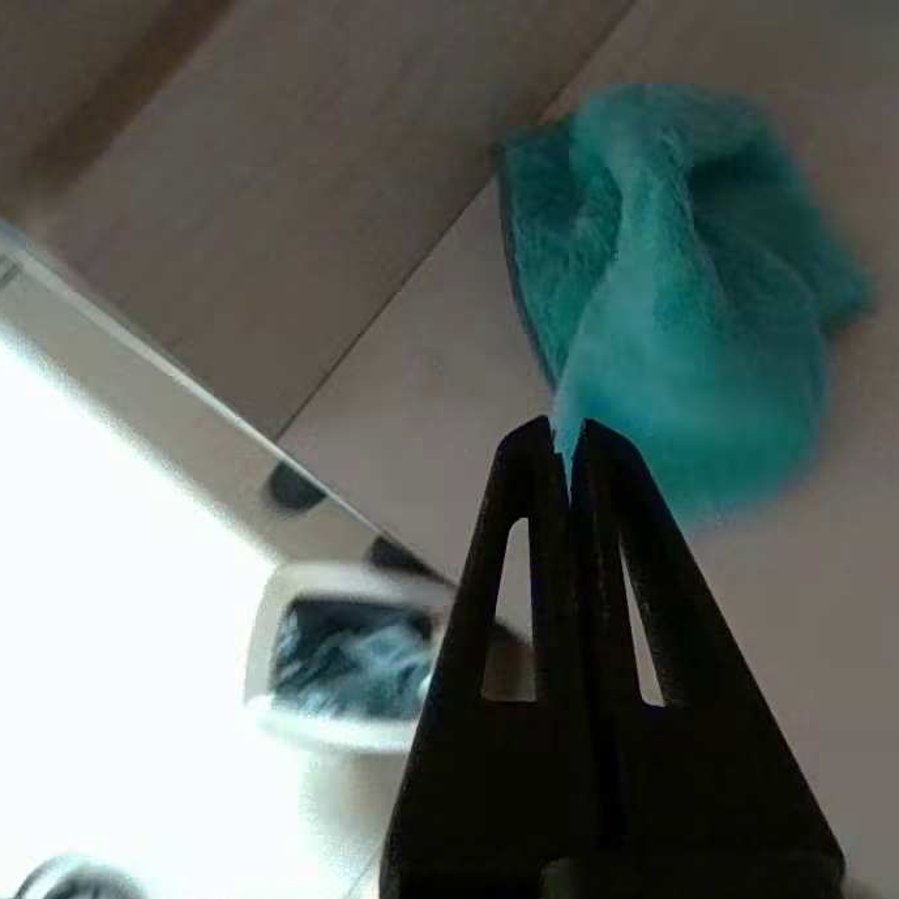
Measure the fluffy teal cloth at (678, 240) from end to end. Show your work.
Actual size ≈ 14.8 cm
Endpoints: (636, 87), (749, 498)
Size in pixels = √((749 − 636)² + (498 − 87)²) = 426 px
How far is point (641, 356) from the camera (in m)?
0.270
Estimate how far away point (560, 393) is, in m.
0.291
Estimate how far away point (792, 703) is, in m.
0.287
